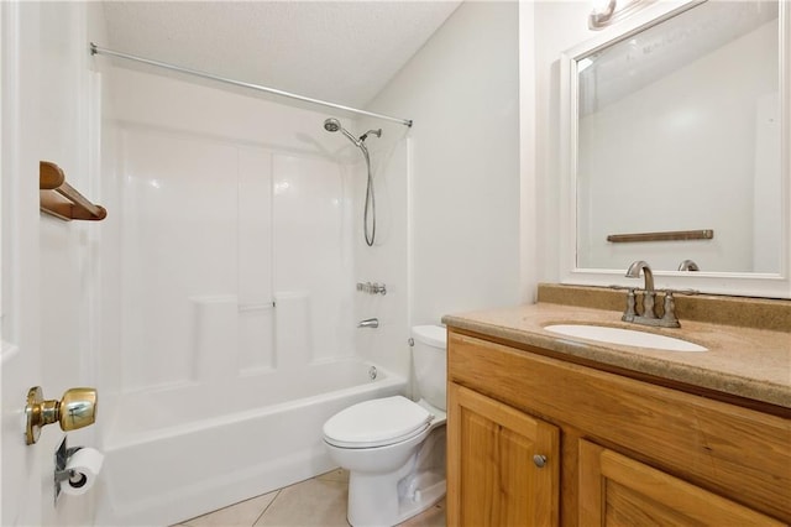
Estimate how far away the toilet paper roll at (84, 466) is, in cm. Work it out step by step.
Endpoints: (90, 446), (76, 495)
Physical size ≈ 13.7 cm
Size in pixels = √((90 − 76)² + (495 − 446)²) = 51 px
Focal length ≈ 330 px
Depth = focal length × physical size / size in pixels = 330 × 13.7 / 51 = 88.6 cm
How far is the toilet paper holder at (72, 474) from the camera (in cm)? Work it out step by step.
Endpoints: (66, 435), (54, 501)
Physical size ≈ 17.4 cm
Size in pixels = √((66 − 54)² + (501 − 435)²) = 67 px
Depth = focal length × physical size / size in pixels = 330 × 17.4 / 67 = 85.7 cm
